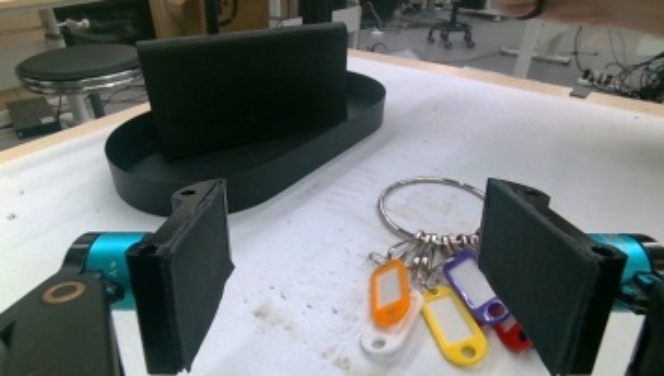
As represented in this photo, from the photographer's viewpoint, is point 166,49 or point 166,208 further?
point 166,49

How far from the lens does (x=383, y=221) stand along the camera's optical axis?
0.940ft

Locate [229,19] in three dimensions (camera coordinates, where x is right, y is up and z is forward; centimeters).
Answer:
(-62.5, 101.9, 244.3)

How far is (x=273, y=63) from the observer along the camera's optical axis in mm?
364

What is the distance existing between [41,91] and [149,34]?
1889mm

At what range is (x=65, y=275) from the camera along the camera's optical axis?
6.9cm

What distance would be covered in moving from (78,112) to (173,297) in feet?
6.548

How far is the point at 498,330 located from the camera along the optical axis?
0.203 m

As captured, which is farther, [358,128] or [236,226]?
[358,128]

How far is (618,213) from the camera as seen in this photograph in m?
0.300

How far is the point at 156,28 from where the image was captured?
2531mm

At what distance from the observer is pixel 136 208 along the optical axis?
0.290 m

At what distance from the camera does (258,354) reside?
0.192m

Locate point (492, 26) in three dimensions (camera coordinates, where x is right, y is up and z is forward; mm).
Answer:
(1487, 1498, 3827)

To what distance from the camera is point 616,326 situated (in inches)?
8.37

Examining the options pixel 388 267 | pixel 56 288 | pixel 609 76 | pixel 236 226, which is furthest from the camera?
pixel 609 76

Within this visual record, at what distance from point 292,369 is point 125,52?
1160mm

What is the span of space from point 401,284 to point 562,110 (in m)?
0.374

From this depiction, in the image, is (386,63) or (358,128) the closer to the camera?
(358,128)

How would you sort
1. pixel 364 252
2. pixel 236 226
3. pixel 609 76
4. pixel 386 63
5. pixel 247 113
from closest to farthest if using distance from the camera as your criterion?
pixel 364 252 < pixel 236 226 < pixel 247 113 < pixel 386 63 < pixel 609 76

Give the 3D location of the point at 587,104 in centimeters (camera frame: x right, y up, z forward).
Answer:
(30.5, 10.0, 49.3)

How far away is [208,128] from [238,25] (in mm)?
2385

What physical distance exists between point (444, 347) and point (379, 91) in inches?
12.28
